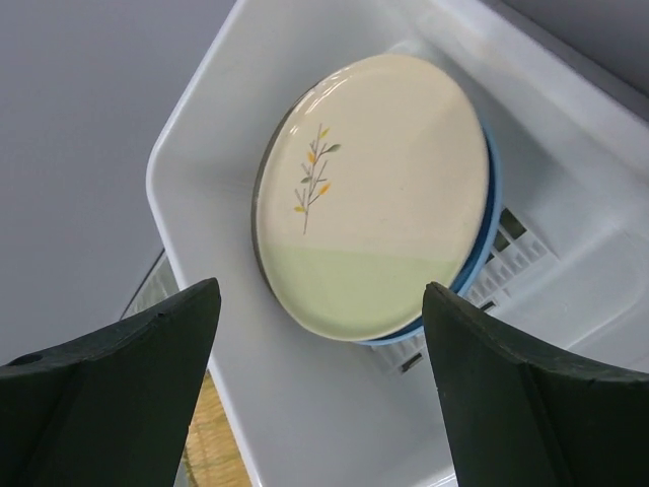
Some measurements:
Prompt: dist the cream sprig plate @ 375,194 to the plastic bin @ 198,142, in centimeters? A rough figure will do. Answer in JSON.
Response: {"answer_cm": 19}

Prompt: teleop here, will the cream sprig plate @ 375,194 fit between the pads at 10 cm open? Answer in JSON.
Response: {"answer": false}

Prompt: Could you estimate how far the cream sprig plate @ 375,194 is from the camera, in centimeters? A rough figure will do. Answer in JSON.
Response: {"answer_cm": 29}

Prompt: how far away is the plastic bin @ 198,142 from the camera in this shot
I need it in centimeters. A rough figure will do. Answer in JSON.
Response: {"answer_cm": 37}

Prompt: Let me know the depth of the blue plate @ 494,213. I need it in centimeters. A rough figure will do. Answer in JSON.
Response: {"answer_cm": 24}

